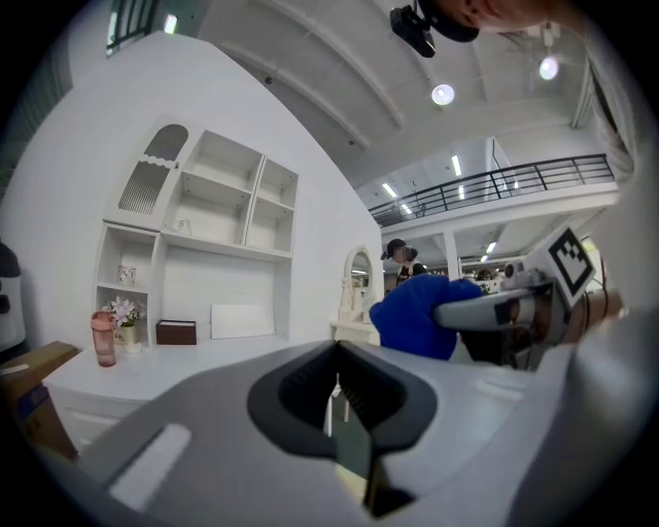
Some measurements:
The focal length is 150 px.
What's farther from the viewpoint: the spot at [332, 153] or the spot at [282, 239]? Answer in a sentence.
Checking the spot at [332, 153] against the spot at [282, 239], the farther from the camera turns out to be the spot at [332, 153].
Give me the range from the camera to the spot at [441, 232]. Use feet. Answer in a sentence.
The range from the camera to the spot at [441, 232] is 11.1 ft.
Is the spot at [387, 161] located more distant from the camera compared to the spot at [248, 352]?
yes
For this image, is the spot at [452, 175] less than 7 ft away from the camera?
no
